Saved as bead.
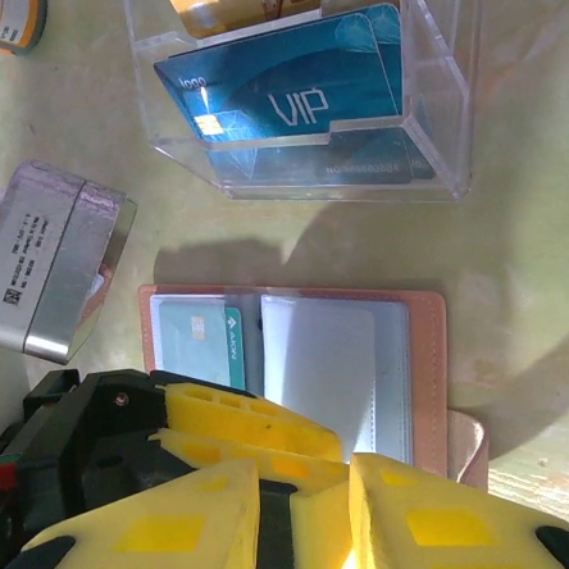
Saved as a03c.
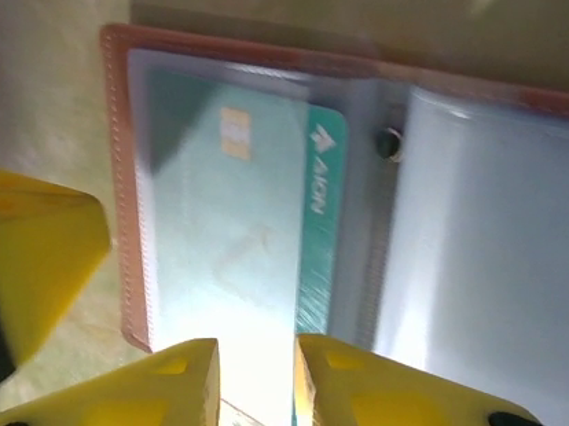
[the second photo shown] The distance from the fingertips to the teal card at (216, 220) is 1.7 inches.
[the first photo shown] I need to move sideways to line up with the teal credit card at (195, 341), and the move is 1.9 inches left.
